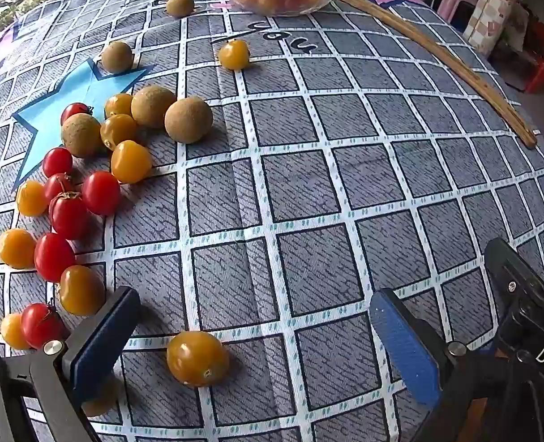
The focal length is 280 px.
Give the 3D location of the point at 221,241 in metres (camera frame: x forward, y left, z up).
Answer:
(0.121, 0.022, -0.009)

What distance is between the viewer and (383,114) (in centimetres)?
15.9

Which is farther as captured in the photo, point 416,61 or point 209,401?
point 416,61

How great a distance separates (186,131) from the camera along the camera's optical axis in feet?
0.42

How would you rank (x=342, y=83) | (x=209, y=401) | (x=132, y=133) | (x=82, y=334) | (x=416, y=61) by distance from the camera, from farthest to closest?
(x=416, y=61), (x=342, y=83), (x=132, y=133), (x=209, y=401), (x=82, y=334)

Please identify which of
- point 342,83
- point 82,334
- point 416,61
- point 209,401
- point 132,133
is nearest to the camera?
point 82,334

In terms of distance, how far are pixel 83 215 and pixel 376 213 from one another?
0.14 m

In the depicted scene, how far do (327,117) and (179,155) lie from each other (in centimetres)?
8.8

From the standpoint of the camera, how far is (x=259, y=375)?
10.0 cm

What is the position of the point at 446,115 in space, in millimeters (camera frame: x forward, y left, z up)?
(167, -133, 77)

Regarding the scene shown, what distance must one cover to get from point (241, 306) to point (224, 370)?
28 millimetres

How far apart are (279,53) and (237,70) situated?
0.04 meters

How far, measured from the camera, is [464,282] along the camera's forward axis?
0.12 metres

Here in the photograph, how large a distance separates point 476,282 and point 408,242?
51 mm

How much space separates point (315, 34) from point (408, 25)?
119 mm

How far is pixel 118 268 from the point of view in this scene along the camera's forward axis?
11.2 centimetres

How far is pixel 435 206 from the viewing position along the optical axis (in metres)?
0.14

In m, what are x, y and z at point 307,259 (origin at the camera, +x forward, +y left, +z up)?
(0.121, -0.016, -0.017)

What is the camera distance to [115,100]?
13.1 centimetres

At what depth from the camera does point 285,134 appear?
14.6 cm

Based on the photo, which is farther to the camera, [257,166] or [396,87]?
[396,87]

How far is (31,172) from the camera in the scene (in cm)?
12.9

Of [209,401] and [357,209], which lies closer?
[209,401]
